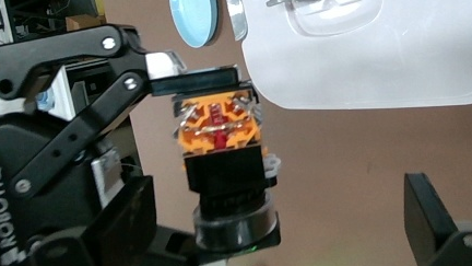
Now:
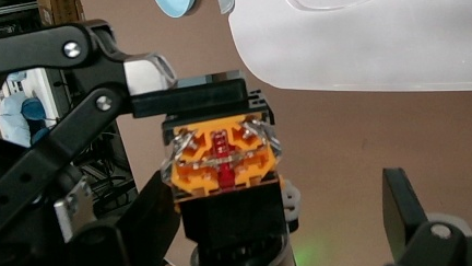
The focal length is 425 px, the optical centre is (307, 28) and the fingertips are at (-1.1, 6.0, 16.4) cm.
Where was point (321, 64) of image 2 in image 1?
[321, 84]
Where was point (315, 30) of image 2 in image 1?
[316, 53]
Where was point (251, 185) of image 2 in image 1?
[238, 147]
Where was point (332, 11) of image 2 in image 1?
[331, 36]
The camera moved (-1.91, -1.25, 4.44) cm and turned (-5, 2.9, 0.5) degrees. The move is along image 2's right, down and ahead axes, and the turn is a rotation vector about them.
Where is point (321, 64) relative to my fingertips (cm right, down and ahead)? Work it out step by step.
In image 1: (321, 84)
Lens distortion: small
Corrected for the turn = (321, 84) rotated by (5, -2.9, -0.5) degrees = (300, 47)
Shift in x = 300 − 321 = -21 px
Pixels from centre = 300 − 307 = -7 px
Depth = (focal length × move right − pixels from centre × move ahead) / shift = (425 × (-1.91) − (-7) × 4.44) / (-21) = (-811.75 − (-31.08)) / (-21) = -780.67 / (-21) = 37.2 cm
Right of the camera = (x − centre x) × depth / focal length = (321 − 307) × 37.2 / 425 = 1.2 cm
Down from the camera = (y − centre y) × depth / focal length = (64 − 28) × 37.2 / 425 = 3.2 cm
From the fingertips = (right, down, depth) − fingertips = (1.2, 3.2, 37.2) − (-1.1, 6.0, 16.4) = (2.3, -2.8, 20.8) cm
Between the fingers? no
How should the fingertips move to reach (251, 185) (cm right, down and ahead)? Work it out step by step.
In image 1: (238, 147)
Lens distortion: small
Corrected for the turn = (238, 147) rotated by (5, -2.9, -0.5) degrees = (218, 109)
Shift in y = 109 − 185 = -76 px
Pixels from centre = 109 − 28 = 81 px
Depth = (focal length × move down − pixels from centre × move ahead) / shift = (425 × (-1.25) − 81 × 4.44) / (-76) = (-531.25 − 359.64) / (-76) = -890.89 / (-76) = 11.7 cm
Right of the camera = (x − centre x) × depth / focal length = (251 − 307) × 11.7 / 425 = -1.5 cm
Down from the camera = (y − centre y) × depth / focal length = (185 − 28) × 11.7 / 425 = 4.3 cm
From the fingertips = (right, down, depth) − fingertips = (-1.5, 4.3, 11.7) − (-1.1, 6.0, 16.4) = (-0.4, -1.7, -4.7) cm
Between the fingers? no
